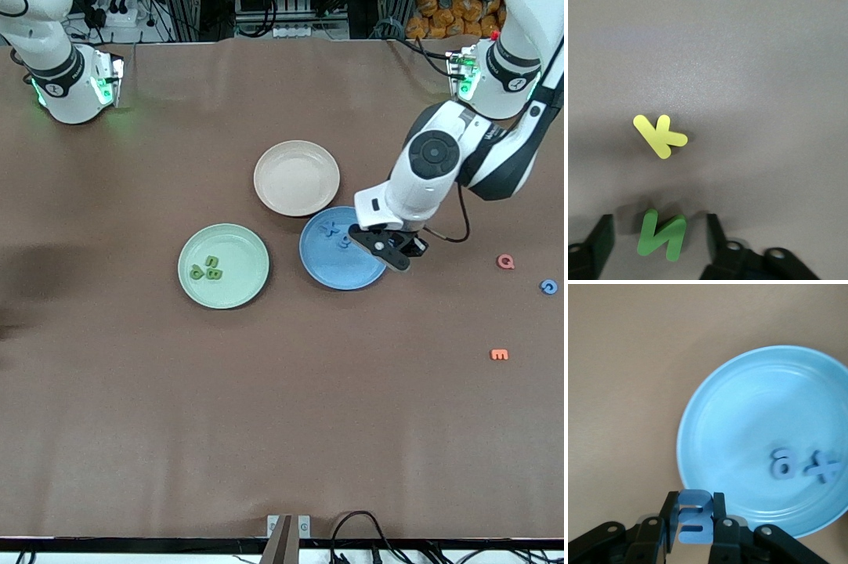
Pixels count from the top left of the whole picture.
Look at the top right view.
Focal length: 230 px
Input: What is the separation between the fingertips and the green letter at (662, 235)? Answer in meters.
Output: Estimated at 0.012 m.
